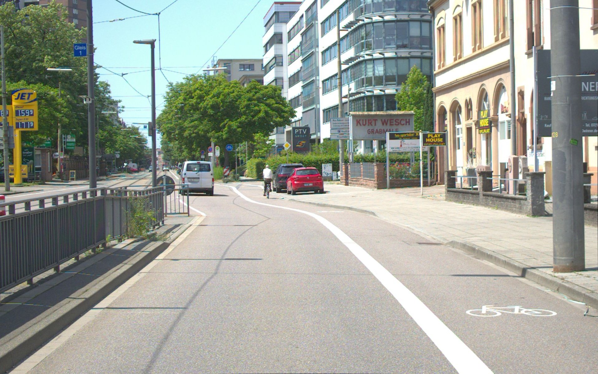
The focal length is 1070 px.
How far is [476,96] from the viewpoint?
4747 centimetres

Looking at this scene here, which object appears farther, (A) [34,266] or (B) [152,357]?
(A) [34,266]

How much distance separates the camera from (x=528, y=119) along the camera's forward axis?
38.8 metres

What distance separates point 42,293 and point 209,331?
7.82 feet

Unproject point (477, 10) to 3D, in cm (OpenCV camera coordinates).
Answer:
(793, -753, 4691)

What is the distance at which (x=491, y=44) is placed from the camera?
44671 mm

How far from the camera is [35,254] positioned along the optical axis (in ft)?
37.5

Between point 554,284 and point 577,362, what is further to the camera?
point 554,284

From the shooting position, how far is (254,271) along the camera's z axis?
14.8 metres

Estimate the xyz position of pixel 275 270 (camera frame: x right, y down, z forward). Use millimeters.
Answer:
(-309, 1221, 15127)

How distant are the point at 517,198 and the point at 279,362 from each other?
68.9 ft

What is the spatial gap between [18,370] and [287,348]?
85.6 inches

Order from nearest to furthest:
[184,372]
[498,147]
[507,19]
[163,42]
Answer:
1. [184,372]
2. [163,42]
3. [507,19]
4. [498,147]

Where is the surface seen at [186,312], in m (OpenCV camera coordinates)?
(-1.13, 1.30, 10.83)

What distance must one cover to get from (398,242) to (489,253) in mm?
3459

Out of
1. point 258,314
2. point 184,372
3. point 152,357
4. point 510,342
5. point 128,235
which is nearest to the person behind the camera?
point 184,372

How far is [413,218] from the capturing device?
2917cm

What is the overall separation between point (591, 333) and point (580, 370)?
174 centimetres

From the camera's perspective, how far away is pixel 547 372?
309 inches

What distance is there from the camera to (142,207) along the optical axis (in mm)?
19156

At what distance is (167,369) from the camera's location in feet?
25.9

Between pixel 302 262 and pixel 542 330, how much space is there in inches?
270

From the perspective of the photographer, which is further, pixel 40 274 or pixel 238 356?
pixel 40 274
